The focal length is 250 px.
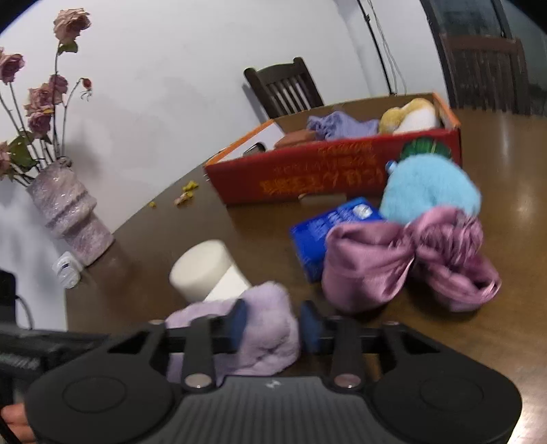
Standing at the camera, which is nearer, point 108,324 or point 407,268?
point 407,268

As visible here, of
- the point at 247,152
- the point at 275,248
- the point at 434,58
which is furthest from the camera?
the point at 434,58

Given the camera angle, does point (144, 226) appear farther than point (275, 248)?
Yes

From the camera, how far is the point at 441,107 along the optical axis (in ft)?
0.744

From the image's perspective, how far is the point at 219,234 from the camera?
1.042ft

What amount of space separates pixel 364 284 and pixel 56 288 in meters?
0.704

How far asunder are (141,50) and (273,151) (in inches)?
25.55

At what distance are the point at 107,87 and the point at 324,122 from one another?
23.03 inches

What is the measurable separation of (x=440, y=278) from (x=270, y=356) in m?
0.104

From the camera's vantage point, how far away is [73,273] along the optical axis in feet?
1.351

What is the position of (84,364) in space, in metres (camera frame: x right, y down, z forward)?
(-0.053, 0.033, 0.051)

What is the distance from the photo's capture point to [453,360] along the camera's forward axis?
0.184 feet

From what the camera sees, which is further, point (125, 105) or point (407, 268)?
point (125, 105)

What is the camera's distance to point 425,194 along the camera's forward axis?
6.56 inches

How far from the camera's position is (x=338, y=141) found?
0.743 ft

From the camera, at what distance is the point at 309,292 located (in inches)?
7.39

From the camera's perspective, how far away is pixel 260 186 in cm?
31.6

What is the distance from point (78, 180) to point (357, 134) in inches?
21.88

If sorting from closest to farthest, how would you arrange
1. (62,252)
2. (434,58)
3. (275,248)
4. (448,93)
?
(275,248) < (62,252) < (434,58) < (448,93)

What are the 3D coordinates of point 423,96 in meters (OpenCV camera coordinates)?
(0.244, -0.246, 0.304)

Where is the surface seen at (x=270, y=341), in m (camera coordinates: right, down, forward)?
(-0.001, 0.046, 0.118)

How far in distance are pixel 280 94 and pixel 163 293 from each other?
886 mm

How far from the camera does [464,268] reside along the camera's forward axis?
0.395ft
